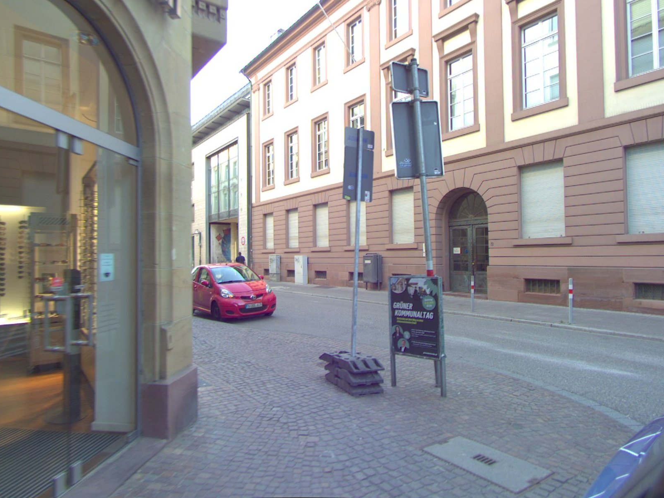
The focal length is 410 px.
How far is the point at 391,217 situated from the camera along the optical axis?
1734cm

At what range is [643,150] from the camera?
10.8 m

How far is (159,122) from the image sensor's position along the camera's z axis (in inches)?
129

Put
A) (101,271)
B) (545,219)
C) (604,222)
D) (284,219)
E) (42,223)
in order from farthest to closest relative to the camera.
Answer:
(284,219), (545,219), (604,222), (42,223), (101,271)

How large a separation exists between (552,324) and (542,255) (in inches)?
134

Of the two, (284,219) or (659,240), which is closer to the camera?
(659,240)

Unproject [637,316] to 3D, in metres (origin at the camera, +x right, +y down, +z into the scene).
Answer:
(6.99, 1.48, 10.02)

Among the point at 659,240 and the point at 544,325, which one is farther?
the point at 659,240

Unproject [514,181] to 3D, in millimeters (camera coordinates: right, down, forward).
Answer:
(5627, -2003, 13201)

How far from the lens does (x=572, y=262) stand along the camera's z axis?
39.1 ft

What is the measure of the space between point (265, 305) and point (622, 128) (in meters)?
10.1

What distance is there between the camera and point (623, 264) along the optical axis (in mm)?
11006

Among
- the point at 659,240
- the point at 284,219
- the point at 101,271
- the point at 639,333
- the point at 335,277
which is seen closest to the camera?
the point at 101,271

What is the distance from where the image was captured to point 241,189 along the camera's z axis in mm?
28146

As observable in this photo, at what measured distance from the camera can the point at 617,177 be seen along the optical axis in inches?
437

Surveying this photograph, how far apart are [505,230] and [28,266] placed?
1258cm

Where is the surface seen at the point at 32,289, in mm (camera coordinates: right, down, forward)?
(-3823, 496, 4992)

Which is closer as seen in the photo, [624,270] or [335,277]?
[624,270]

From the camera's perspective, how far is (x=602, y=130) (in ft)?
37.3

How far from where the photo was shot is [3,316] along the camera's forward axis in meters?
6.08

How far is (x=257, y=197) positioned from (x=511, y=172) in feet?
54.5

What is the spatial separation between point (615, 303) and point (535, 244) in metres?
2.48

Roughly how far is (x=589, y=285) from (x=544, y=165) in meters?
3.56
